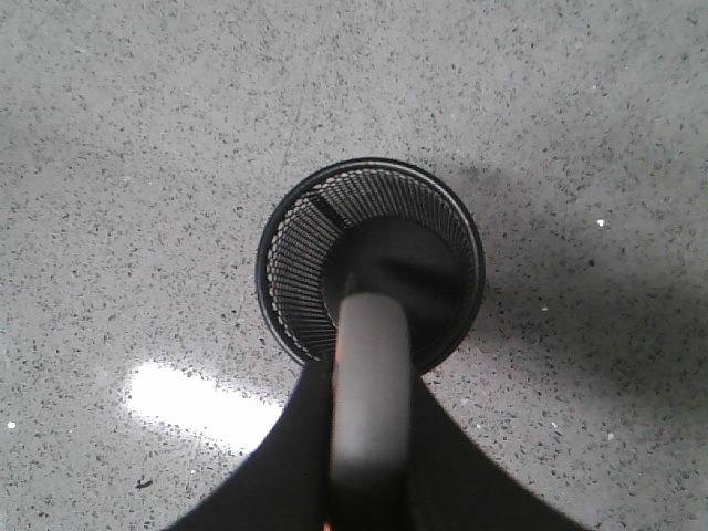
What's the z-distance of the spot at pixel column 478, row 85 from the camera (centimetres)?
31.1 centimetres
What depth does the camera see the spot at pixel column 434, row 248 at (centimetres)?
29.8 centimetres
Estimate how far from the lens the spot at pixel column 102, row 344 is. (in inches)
12.7 inches
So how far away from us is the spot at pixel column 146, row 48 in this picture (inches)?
13.7 inches
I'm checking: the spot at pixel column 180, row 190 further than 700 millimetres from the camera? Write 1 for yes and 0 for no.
0
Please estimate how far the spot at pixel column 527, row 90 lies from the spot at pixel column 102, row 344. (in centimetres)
28.6 centimetres
